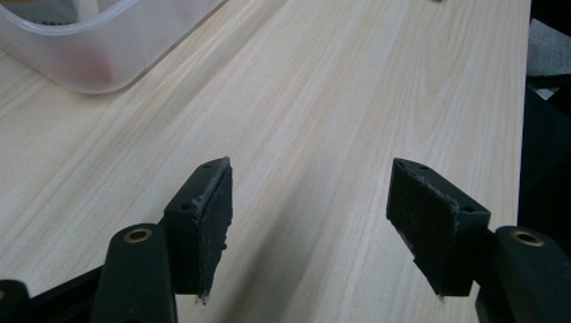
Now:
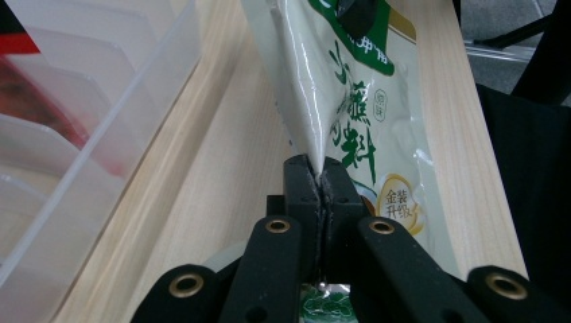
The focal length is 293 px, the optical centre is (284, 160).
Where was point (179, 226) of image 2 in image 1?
[243, 66]
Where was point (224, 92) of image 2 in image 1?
out of view
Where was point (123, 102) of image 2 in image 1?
out of view
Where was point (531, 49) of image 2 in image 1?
hidden
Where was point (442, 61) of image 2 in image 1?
[503, 31]
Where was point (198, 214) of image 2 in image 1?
[261, 63]
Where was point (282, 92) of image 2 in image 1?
out of view
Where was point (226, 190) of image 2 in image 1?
[289, 55]
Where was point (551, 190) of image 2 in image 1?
[545, 182]
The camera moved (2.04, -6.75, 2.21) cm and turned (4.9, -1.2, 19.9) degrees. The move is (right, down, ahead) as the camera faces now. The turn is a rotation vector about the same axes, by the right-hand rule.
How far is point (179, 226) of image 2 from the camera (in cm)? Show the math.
Same point in image 1: (243, 66)
Lens distortion: small
Corrected for the turn = (243, 66) rotated by (-4.9, 1.2, -19.9) degrees = (225, 111)
Disparity in y = 111 − 226 = -115 px
Pixels from centre = 111 − 160 = -49 px
Depth = (focal length × move down − pixels from centre × move ahead) ÷ disparity = (293 × (-6.75) − (-49) × 2.21) ÷ (-115) = (-1977.75 − (-108.29)) ÷ (-115) = -1869.46 ÷ (-115) = 16.3 cm
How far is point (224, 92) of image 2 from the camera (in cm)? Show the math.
Same point in image 1: out of view, so can't triangulate
Depth ≈ 21.1 cm
